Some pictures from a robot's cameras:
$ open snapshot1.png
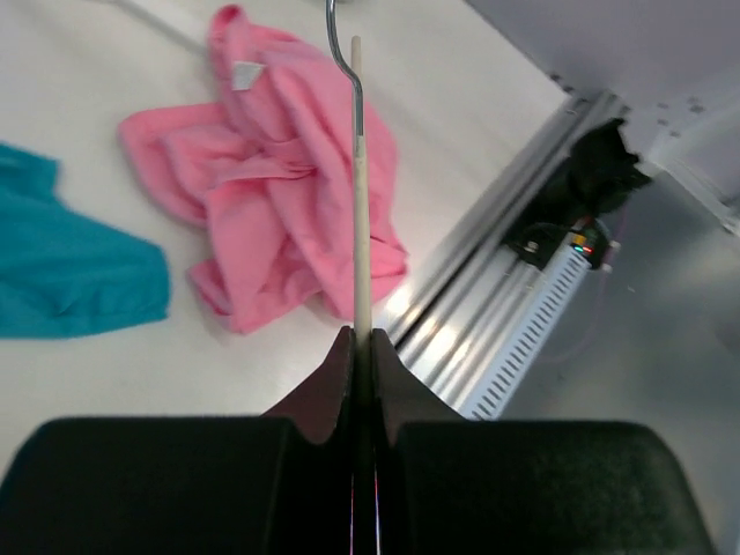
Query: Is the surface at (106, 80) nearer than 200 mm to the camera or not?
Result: No.
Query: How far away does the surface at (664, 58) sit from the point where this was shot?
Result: 687 mm.
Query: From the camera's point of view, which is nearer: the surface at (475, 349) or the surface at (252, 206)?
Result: The surface at (252, 206).
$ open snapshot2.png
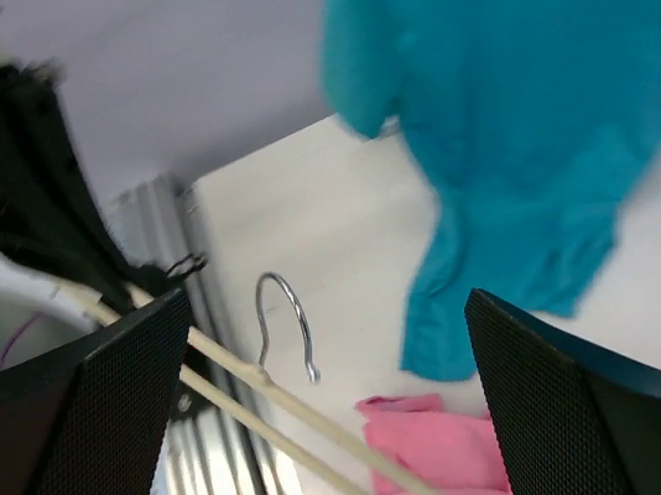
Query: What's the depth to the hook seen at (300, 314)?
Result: 592 mm.
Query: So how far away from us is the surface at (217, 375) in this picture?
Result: 574 mm.
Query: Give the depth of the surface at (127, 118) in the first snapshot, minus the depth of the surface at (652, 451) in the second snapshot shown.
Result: 389 mm.
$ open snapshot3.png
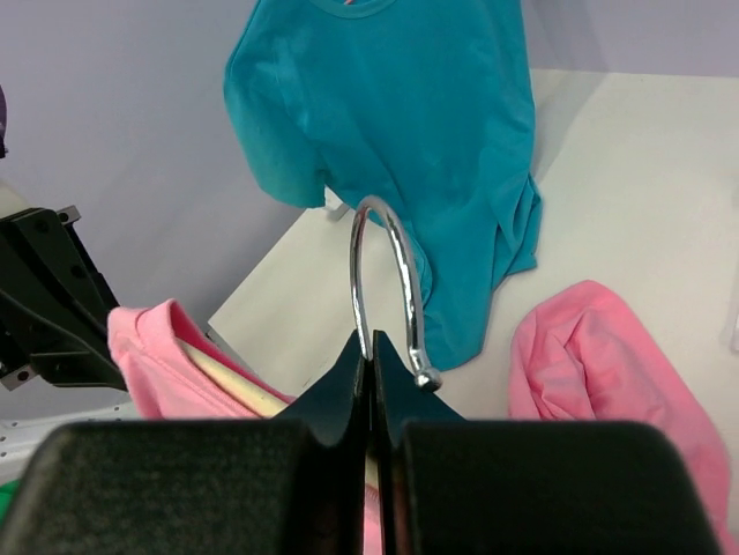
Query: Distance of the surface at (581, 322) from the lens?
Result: 474 mm.
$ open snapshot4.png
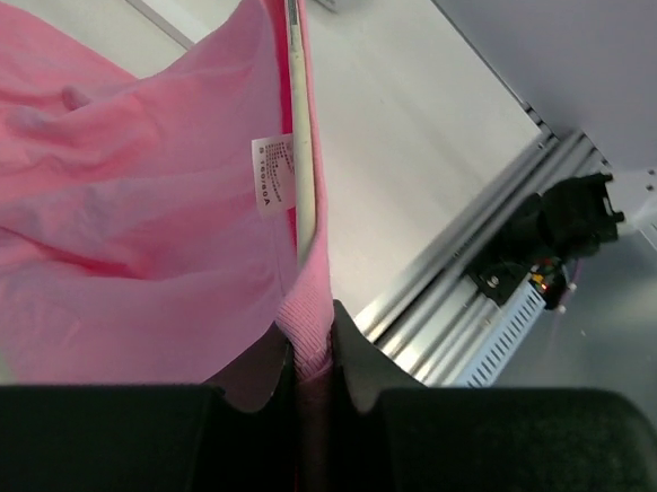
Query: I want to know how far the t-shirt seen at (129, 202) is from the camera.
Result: 374 mm.
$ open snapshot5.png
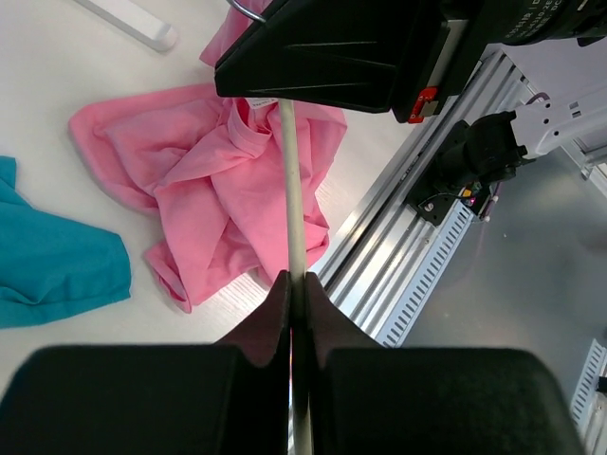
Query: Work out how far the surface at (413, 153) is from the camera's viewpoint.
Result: 594 mm.
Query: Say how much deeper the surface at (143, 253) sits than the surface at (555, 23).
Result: 272 mm.
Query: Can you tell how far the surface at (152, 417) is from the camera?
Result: 30 mm.
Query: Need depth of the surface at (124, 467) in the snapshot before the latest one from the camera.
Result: 30 mm.
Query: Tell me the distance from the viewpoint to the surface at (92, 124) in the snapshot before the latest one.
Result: 396 mm.
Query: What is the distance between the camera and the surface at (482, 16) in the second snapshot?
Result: 465 mm.
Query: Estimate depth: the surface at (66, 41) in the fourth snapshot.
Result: 450 mm.
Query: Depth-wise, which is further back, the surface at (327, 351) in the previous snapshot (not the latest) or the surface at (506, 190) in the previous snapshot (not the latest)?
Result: The surface at (506, 190) in the previous snapshot (not the latest).
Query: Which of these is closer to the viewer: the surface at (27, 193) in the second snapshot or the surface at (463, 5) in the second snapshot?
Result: The surface at (27, 193) in the second snapshot.
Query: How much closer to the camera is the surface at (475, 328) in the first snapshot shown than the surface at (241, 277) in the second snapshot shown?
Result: 134 mm.
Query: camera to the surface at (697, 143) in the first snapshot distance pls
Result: 456 mm.
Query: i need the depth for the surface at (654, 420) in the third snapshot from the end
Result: 397 mm.
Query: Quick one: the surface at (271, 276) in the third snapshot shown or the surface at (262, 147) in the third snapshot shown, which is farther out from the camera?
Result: The surface at (271, 276) in the third snapshot shown.
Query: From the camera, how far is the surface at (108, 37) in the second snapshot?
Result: 601 mm.
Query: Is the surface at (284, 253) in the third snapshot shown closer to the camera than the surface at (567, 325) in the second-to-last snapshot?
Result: No.
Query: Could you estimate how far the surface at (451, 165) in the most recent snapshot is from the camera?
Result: 556 mm.
